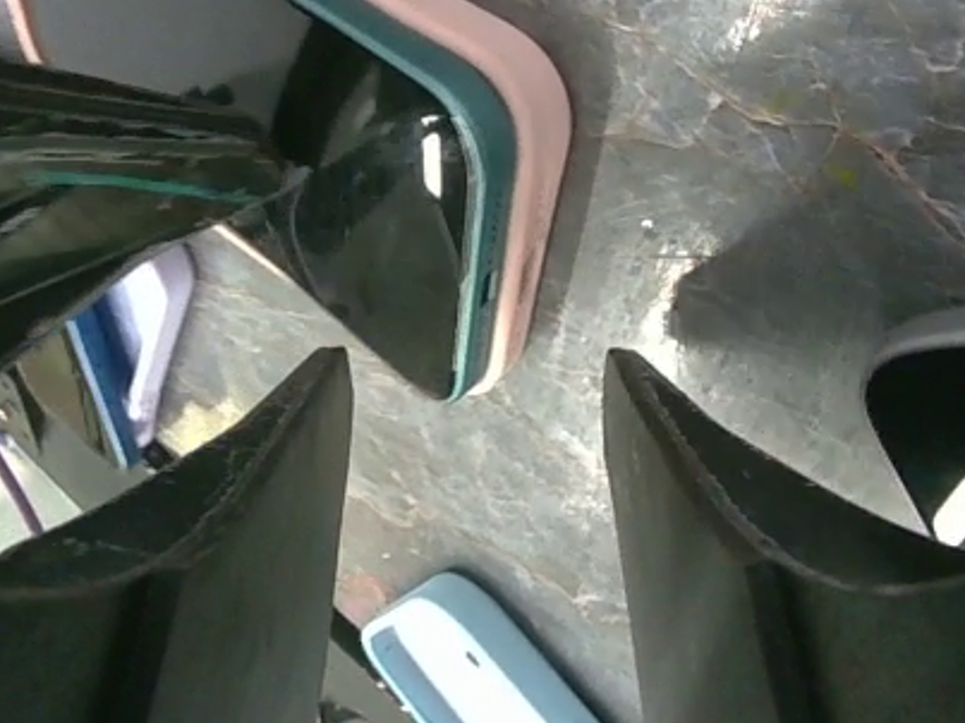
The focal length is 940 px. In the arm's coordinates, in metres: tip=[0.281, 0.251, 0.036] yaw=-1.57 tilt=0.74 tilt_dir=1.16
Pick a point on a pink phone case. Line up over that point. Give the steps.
Pink phone case: at (472, 34)
Spot straight below the gripper: (563, 303)
Offset right in the picture ≈ -0.011 m
Offset up in the picture ≈ 0.049 m
Picture right, in the arm's axes = (cos(yaw), sin(yaw)) = (cos(-1.57), sin(-1.57)) = (0.001, -1.000)
Picture up, in the arm's axes = (-sin(yaw), cos(yaw)) = (1.000, 0.001)
Move = offset right × picture right + offset up × picture up = -0.011 × (0.001, -1.000) + 0.049 × (1.000, 0.001) = (0.049, 0.011) m
Target = tip + move = (0.281, 0.251) + (0.049, 0.011) = (0.330, 0.262) m
Length of the move = √(0.049² + 0.011²) = 0.050 m
Lined up already (within 0.02 m)? 0.050 ≥ 0.02, so no
